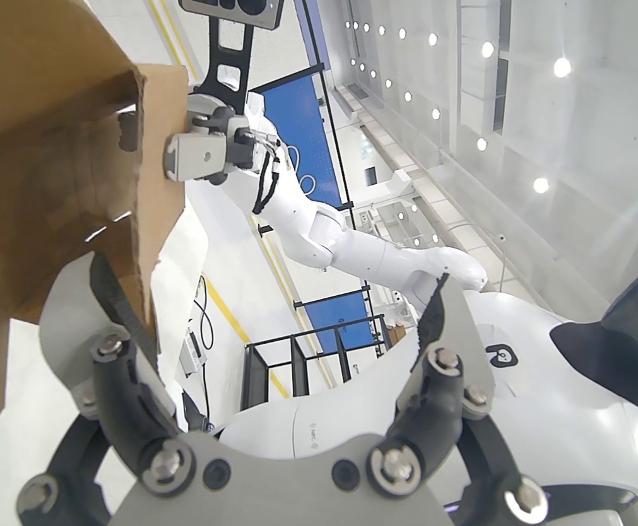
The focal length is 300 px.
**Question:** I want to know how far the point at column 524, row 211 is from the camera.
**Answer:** Around 4.25 metres

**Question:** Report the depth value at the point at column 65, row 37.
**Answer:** Around 0.07 metres

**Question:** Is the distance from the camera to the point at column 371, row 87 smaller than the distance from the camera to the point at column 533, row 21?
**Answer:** No

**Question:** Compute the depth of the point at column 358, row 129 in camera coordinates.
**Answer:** Around 6.04 metres

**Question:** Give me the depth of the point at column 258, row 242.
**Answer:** Around 3.42 metres

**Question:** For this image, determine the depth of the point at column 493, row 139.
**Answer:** Around 4.33 metres

